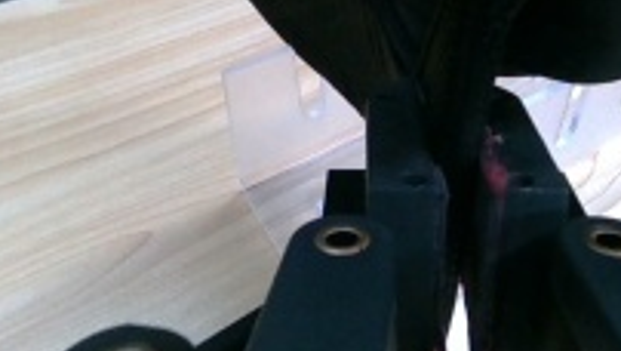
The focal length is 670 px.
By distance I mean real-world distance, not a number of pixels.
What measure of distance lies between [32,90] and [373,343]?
0.29 metres

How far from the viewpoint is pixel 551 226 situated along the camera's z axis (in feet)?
0.26

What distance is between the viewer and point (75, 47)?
334 mm

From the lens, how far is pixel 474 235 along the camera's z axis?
87 mm

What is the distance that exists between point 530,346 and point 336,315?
3.4cm

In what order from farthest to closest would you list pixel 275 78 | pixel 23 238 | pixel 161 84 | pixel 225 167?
pixel 161 84 > pixel 225 167 > pixel 23 238 > pixel 275 78

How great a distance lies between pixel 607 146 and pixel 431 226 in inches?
9.58

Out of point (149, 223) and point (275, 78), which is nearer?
point (275, 78)

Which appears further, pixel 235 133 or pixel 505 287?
pixel 235 133

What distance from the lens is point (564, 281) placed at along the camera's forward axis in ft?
0.24

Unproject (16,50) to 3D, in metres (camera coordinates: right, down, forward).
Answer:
(-0.142, -0.061, 0.332)

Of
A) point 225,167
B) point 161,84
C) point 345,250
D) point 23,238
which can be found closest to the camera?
point 345,250

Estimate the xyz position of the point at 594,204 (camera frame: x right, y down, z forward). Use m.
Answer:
(0.119, 0.012, 0.273)

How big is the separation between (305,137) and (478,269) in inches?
7.55

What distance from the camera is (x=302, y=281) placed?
6.8cm

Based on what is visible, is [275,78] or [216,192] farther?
[216,192]

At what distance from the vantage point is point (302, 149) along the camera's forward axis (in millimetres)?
279

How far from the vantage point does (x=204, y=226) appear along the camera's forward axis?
0.887 ft

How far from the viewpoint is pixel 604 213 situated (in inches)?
10.60

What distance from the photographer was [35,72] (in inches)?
12.71

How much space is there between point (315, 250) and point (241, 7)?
0.30 m

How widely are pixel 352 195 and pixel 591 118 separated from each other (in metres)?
0.20

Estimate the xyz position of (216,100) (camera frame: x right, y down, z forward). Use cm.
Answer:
(-4.3, -3.5, 31.1)
